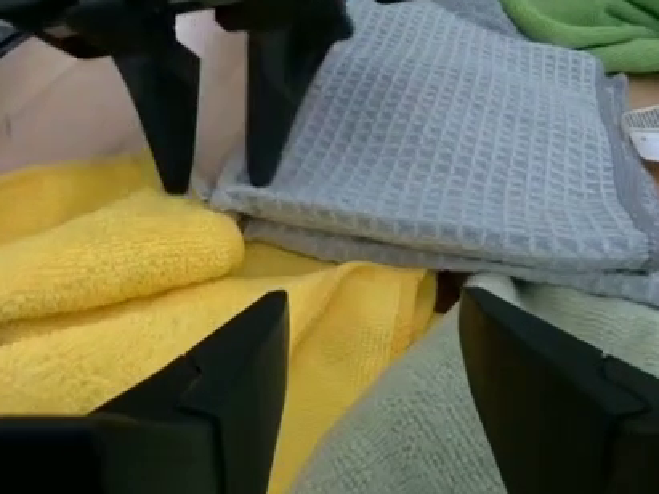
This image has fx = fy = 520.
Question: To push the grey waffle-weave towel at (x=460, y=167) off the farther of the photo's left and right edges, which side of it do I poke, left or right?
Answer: Right.

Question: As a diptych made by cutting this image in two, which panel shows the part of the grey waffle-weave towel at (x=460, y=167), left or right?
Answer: Right.

